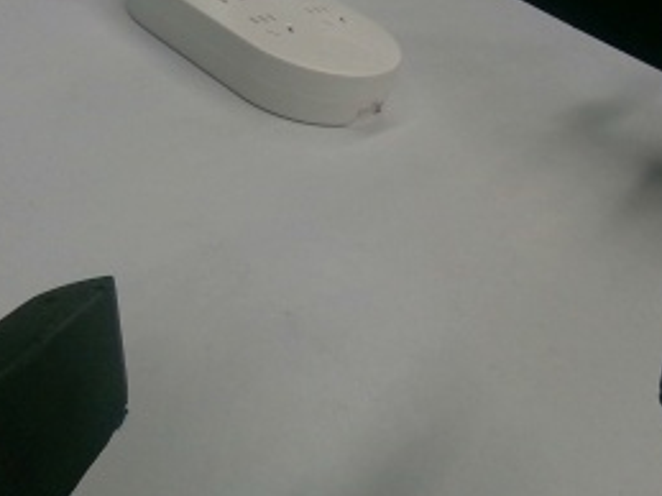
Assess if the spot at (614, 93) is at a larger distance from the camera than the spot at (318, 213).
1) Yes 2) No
1
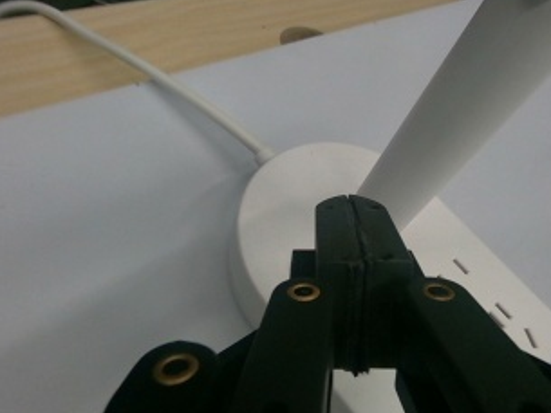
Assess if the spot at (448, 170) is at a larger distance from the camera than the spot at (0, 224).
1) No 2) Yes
1
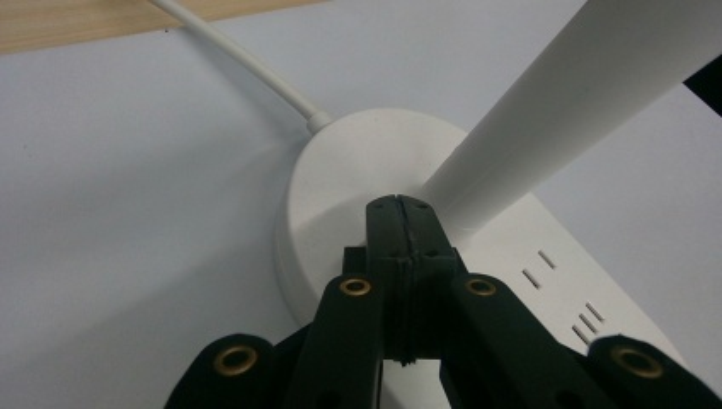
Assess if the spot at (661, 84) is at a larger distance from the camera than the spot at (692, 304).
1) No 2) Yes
1
